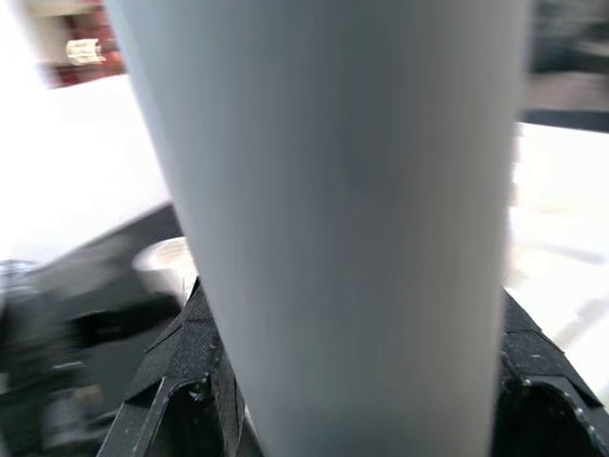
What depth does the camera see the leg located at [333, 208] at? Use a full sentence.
Along the camera's viewing axis, the leg located at [333, 208] is 5.0 centimetres out.
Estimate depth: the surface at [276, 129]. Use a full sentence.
The z-distance from the camera to the surface at [276, 129] is 4.7 centimetres.
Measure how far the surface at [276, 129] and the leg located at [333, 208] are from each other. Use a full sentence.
The actual distance between the surface at [276, 129] and the leg located at [333, 208] is close to 1.2 centimetres.
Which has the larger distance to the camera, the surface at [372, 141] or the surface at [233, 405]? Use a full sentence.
Depth comparison of the surface at [372, 141] and the surface at [233, 405]: the farther is the surface at [233, 405].
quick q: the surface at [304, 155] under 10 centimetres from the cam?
yes
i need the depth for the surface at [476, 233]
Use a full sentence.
From where the picture was taken, the surface at [476, 233] is about 5.5 centimetres away.
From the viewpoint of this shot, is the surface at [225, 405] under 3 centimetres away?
no
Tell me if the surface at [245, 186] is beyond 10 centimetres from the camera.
no
